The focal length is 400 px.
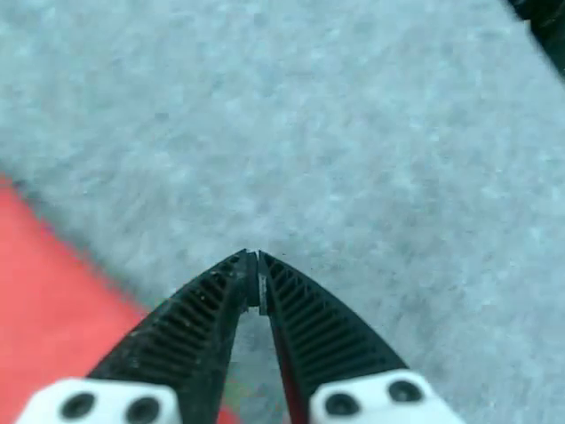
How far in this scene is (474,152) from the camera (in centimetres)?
19.4

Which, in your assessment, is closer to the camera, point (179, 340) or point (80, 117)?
point (179, 340)

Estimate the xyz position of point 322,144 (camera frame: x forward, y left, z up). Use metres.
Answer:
(0.166, -0.017, 0.028)

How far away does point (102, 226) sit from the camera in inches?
5.41

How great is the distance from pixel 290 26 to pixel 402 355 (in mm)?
147

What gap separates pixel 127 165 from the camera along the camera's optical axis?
0.460 ft

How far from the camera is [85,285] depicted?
0.13m

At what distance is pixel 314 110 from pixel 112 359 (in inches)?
4.64

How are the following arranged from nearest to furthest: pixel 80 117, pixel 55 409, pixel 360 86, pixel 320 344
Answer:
1. pixel 55 409
2. pixel 320 344
3. pixel 80 117
4. pixel 360 86

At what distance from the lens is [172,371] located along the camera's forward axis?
8.5 cm

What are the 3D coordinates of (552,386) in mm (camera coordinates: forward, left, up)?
(213, -141, -91)

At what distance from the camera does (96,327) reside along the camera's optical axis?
0.13 meters

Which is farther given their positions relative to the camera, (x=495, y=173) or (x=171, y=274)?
(x=495, y=173)

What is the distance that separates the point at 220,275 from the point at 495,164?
150 mm

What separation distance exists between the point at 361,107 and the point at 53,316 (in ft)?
0.46

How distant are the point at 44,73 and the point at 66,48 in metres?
0.01

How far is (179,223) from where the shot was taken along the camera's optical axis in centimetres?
14.6

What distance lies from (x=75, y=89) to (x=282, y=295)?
0.10 metres

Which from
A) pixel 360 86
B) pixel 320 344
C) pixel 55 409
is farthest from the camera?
pixel 360 86

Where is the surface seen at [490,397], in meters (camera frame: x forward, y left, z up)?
(0.197, -0.101, -0.090)

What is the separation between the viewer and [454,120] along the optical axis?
190 millimetres

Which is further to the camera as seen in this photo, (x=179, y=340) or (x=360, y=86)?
(x=360, y=86)

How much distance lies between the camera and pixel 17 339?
0.12 m
